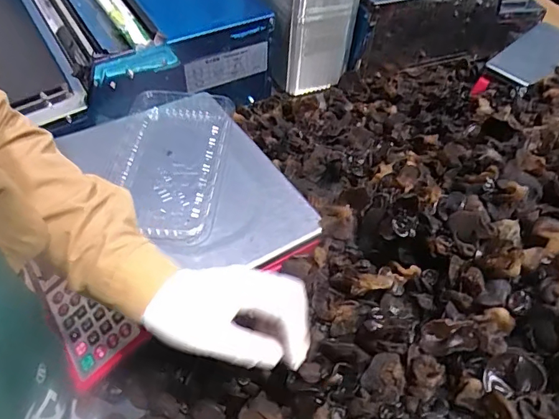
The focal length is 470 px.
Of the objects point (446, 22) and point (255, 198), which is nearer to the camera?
point (255, 198)

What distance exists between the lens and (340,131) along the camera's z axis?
2.416 ft

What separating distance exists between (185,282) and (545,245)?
0.317 m

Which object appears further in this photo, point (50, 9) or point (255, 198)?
point (50, 9)

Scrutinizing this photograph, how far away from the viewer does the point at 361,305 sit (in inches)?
17.61

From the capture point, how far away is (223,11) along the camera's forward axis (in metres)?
0.883

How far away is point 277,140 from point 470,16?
489 mm

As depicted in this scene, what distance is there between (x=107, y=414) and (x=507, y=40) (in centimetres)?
97.5

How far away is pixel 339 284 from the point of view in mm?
458

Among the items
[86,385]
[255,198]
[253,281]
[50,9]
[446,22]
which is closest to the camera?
[253,281]

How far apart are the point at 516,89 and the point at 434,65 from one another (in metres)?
0.238

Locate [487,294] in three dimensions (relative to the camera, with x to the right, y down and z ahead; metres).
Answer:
(0.183, 0.075, 0.403)

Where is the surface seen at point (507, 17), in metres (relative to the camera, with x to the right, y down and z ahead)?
(0.464, -0.389, 0.967)

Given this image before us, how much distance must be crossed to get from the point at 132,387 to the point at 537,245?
43.7 centimetres

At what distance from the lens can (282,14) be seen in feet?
2.610

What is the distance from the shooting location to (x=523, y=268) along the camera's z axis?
416 mm

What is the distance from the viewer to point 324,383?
406mm

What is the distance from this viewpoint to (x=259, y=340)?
35.5 cm

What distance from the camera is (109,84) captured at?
0.671 metres

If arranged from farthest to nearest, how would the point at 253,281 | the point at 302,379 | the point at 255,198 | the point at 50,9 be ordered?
the point at 50,9 → the point at 255,198 → the point at 302,379 → the point at 253,281

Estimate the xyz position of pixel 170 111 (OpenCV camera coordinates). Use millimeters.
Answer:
(-148, -132, 659)

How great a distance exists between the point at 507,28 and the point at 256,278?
0.867m

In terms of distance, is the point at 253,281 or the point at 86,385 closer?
the point at 253,281
